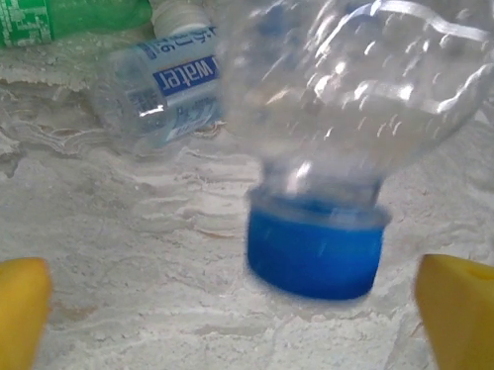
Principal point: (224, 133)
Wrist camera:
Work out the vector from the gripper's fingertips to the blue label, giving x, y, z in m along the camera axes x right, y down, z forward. [-0.034, -0.060, 0.129]
